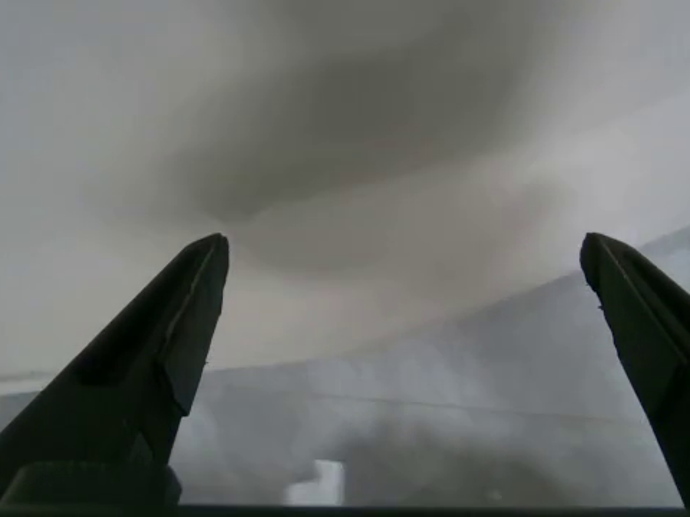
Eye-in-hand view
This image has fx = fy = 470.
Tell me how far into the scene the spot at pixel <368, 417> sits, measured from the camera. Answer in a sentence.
The distance from the camera to the spot at pixel <368, 417> is 73 cm.
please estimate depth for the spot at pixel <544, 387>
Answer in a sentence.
Along the camera's viewing axis, the spot at pixel <544, 387> is 61 cm out.
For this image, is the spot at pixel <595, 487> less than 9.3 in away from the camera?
No.
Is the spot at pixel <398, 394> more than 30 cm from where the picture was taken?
Yes.
